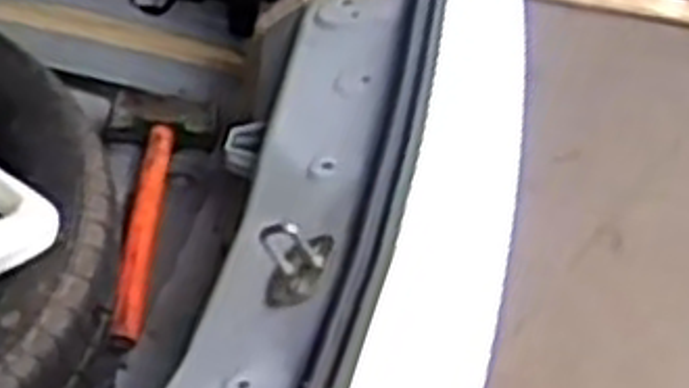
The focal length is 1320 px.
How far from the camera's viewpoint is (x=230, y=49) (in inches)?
56.93

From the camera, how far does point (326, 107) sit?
45.05 inches

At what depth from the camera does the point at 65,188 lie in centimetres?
109.3

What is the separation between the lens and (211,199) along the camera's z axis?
1319 mm

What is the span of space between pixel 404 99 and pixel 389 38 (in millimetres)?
99

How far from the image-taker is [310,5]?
50.73 inches

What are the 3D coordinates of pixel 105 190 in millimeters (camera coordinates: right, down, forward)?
(-201, -3, 1101)

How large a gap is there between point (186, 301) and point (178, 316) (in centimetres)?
1.6

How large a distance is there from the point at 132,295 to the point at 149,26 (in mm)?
388

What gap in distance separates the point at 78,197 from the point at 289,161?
0.588 ft

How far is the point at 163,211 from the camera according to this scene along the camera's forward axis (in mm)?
1270

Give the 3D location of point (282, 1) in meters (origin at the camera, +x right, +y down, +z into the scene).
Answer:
(-0.062, -0.194, 1.332)

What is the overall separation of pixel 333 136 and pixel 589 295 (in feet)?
3.628

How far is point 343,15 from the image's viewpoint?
125.7 centimetres

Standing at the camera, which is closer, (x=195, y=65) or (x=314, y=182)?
(x=314, y=182)

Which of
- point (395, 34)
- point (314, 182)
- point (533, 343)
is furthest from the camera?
point (533, 343)

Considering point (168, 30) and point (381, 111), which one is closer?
point (381, 111)

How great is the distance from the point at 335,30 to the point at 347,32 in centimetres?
1.7

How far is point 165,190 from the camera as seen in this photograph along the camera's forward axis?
4.235ft

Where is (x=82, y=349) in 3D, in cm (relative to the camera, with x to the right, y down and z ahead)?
(-20.5, 12.3, 102.3)

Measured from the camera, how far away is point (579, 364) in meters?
1.999

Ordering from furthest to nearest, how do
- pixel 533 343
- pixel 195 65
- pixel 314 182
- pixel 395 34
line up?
1. pixel 533 343
2. pixel 195 65
3. pixel 395 34
4. pixel 314 182

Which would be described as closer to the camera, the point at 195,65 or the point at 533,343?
the point at 195,65
